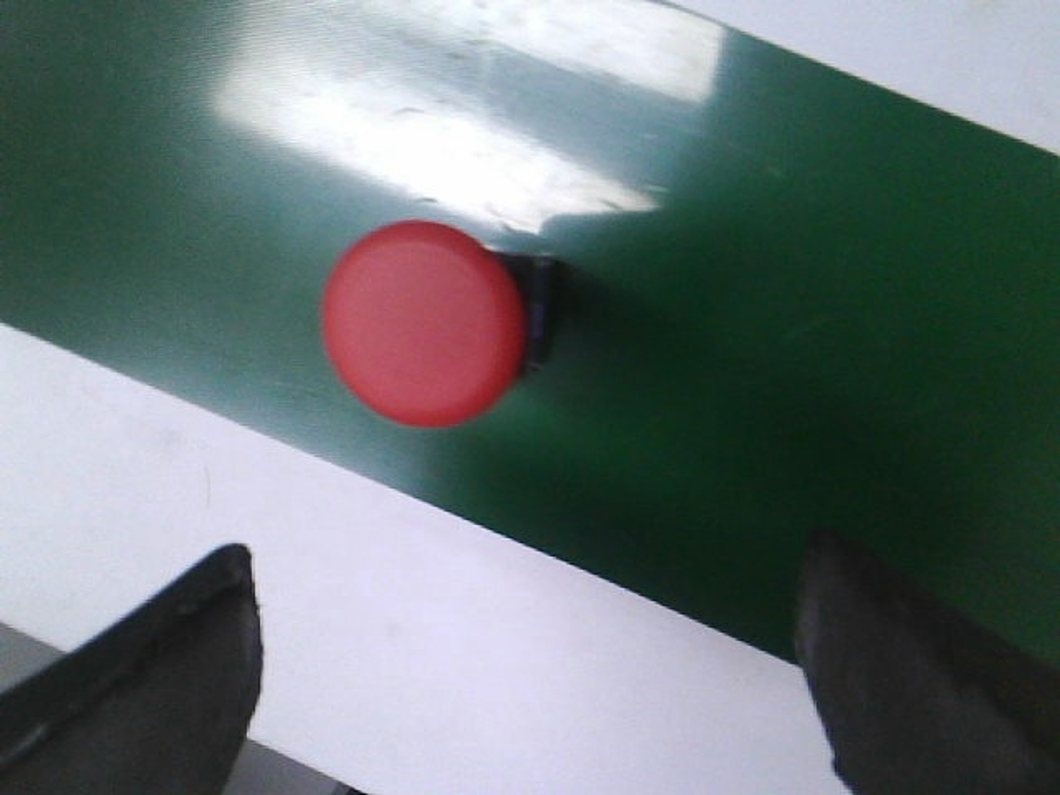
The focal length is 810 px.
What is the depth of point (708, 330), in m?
0.22
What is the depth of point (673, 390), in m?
0.22
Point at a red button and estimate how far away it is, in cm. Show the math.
Location: (424, 318)
Edges: (424, 222), (424, 426)
Size in the image = 426 - 222 = 204 px
True size: about 3.2 cm
Depth = focal length * true size / size in the image = 810 * 3.2 / 204 = 12.7 cm
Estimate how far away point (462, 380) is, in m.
0.13
